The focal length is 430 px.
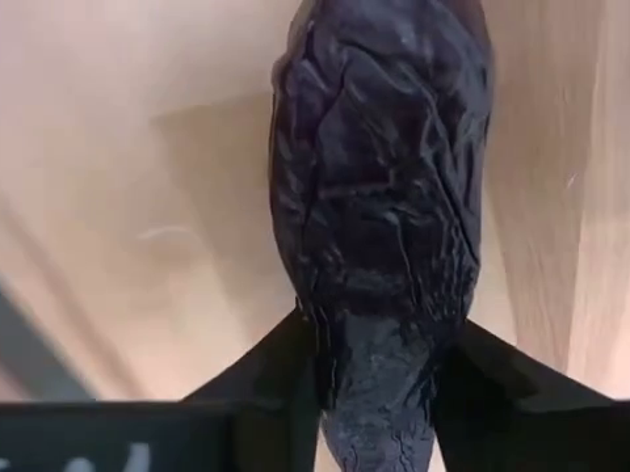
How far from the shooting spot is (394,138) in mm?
66

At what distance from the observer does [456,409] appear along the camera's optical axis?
78 mm

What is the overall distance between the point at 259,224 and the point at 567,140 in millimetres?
74

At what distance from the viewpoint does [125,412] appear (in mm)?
35

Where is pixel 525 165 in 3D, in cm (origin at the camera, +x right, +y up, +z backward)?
(4.8, 1.6, -9.4)

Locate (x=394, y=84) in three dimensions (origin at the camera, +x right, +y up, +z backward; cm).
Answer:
(1.2, 2.3, -6.4)

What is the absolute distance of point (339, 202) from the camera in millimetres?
71

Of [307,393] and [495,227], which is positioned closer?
[307,393]

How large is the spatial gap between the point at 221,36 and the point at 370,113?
0.040m

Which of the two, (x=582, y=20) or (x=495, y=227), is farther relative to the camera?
(x=495, y=227)

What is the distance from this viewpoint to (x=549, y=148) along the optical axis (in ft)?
0.300

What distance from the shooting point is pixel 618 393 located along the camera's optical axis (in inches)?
5.13

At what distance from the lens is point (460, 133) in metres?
0.067

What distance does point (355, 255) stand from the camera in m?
0.074

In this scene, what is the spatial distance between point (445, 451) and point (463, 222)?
0.156ft

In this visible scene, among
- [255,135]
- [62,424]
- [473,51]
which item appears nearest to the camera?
[62,424]

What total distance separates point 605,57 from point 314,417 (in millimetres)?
91
